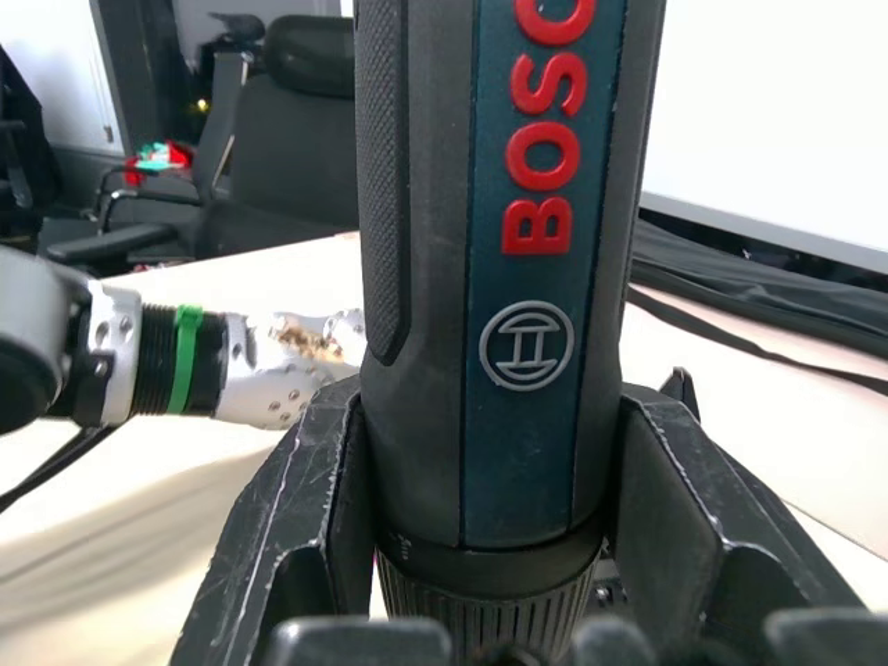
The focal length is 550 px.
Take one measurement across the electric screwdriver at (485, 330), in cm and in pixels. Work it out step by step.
Real span ≈ 3.2 cm
Edges: (366, 330), (619, 330)
Apparent span = 619 - 366 = 253 px
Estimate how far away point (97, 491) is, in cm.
31.6
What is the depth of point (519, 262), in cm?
6.1
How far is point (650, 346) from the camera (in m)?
0.484
